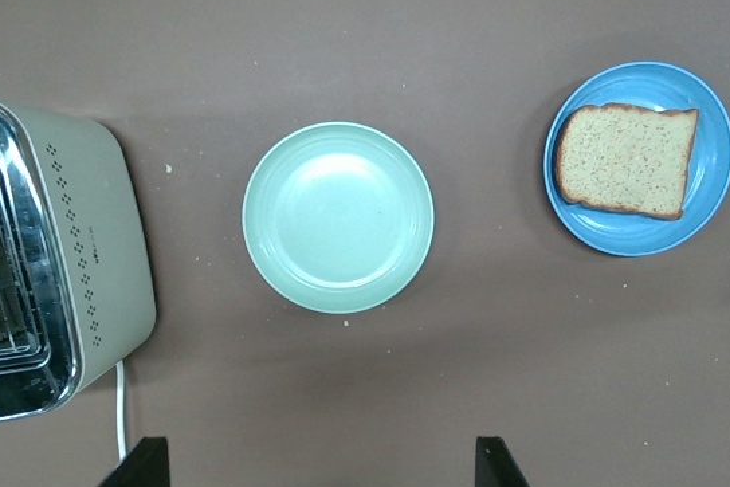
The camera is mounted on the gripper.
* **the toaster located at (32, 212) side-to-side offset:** Left by 22.8 cm.
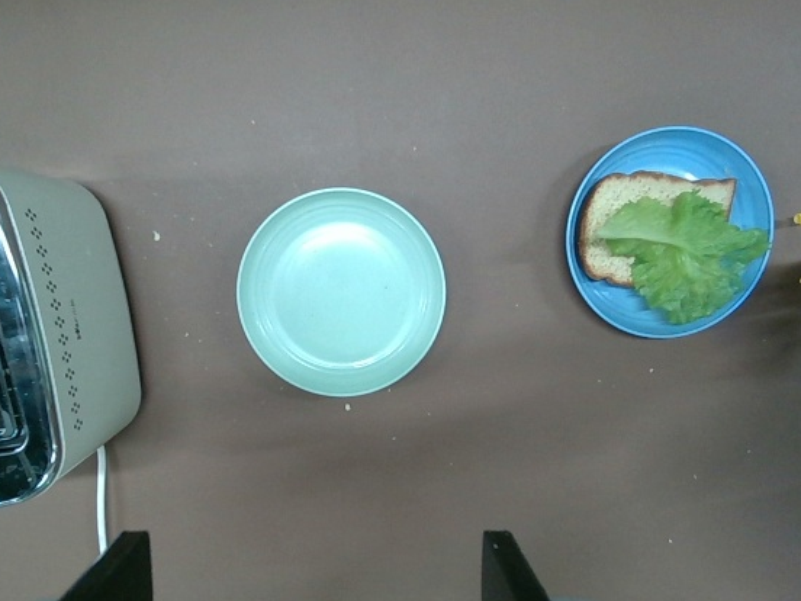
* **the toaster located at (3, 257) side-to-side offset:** Left by 22.4 cm.
